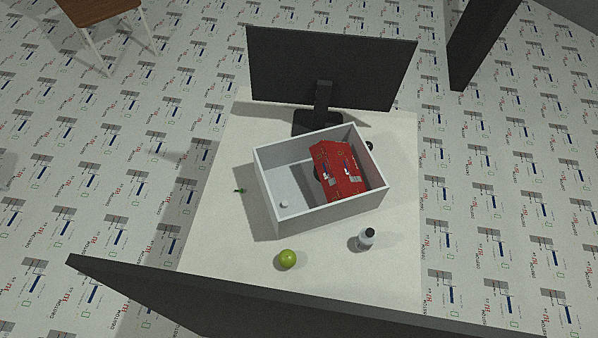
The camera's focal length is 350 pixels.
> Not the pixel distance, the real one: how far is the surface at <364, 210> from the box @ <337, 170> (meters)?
0.21
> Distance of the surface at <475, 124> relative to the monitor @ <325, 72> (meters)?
1.72
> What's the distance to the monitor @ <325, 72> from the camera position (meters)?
1.24
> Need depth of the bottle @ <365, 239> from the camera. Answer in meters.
1.16
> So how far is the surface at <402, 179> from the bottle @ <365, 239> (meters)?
0.37
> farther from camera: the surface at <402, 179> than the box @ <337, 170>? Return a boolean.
true
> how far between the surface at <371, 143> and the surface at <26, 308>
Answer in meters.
1.87
